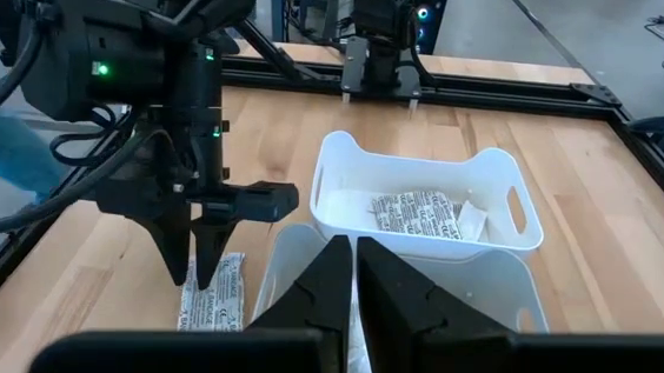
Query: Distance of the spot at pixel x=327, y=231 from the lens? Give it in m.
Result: 0.310
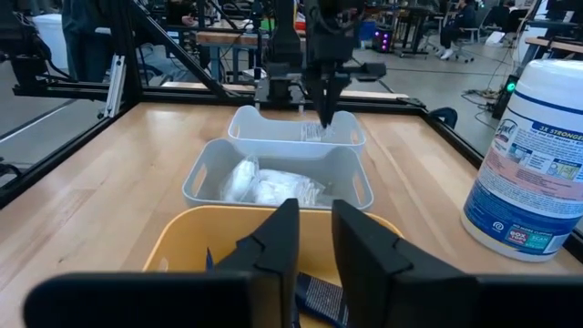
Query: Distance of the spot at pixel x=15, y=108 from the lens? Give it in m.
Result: 2.748
